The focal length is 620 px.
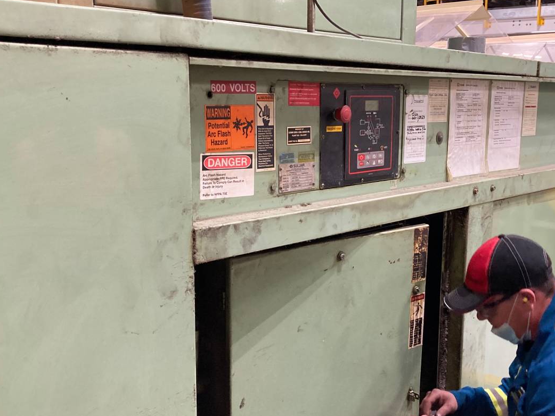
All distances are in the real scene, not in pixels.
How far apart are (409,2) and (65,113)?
44.6 inches

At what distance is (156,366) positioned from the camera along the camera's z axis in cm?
95

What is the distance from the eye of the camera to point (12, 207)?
79cm

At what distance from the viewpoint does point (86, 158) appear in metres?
0.84

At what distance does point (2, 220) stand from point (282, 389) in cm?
68

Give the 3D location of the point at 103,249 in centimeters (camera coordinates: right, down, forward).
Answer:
(-24, 6, 87)

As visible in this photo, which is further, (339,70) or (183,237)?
(339,70)

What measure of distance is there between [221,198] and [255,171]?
0.09m

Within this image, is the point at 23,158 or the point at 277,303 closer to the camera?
the point at 23,158

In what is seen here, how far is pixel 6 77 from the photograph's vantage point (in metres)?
0.77

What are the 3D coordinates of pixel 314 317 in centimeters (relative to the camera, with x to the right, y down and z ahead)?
(8, 23, 129)

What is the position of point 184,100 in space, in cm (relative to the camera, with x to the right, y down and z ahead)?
(-14, -16, 95)

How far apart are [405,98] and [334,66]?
30 cm

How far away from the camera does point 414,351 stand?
1.56 metres

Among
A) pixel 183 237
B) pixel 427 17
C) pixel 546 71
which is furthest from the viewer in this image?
pixel 427 17

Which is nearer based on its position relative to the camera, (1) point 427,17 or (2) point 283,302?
(2) point 283,302

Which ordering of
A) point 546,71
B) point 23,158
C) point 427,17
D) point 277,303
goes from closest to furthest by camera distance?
point 23,158, point 277,303, point 546,71, point 427,17

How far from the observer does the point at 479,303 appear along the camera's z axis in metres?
1.38

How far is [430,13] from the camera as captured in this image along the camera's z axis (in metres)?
5.12

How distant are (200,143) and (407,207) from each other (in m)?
0.58

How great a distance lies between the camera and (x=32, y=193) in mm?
801

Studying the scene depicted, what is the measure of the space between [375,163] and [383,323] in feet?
1.26

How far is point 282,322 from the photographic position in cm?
123
